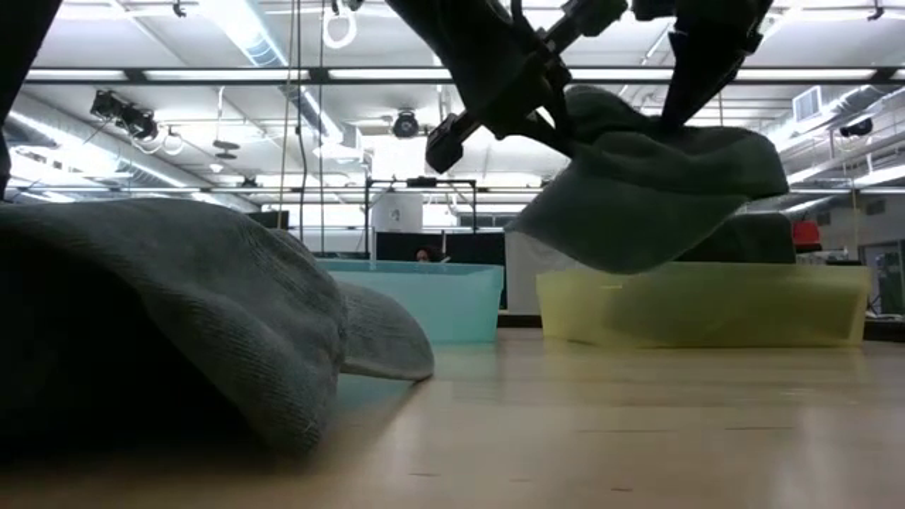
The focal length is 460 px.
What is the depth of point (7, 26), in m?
0.365
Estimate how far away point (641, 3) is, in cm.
40.8
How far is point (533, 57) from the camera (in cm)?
27.4
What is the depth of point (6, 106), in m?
0.386
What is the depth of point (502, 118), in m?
0.299
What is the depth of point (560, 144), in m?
0.384
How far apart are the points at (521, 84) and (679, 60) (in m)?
0.192
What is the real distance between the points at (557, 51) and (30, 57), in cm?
43.3
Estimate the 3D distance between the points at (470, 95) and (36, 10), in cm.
37.3
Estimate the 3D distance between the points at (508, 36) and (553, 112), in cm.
8.6
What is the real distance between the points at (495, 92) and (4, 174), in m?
0.424
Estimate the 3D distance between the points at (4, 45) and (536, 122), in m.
0.429
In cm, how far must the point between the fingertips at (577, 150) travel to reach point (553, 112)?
4.9
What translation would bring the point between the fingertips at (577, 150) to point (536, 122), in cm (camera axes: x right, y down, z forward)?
-4.0, -1.6, -2.8
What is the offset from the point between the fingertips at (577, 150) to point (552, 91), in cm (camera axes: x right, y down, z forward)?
-3.5, -3.0, -5.9
